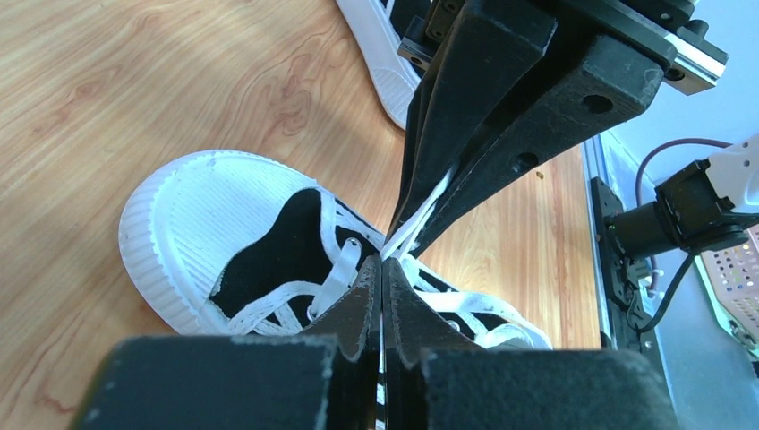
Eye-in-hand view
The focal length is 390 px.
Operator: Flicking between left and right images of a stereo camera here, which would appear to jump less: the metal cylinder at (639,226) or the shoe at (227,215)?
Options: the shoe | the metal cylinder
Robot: the metal cylinder
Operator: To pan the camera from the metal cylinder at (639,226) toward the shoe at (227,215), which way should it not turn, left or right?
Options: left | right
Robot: right
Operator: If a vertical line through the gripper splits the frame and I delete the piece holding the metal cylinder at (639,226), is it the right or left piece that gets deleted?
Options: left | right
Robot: right
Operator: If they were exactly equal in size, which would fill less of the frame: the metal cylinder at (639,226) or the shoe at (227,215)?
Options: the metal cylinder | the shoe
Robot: the metal cylinder
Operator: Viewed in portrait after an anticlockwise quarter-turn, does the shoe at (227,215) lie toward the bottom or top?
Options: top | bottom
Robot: bottom
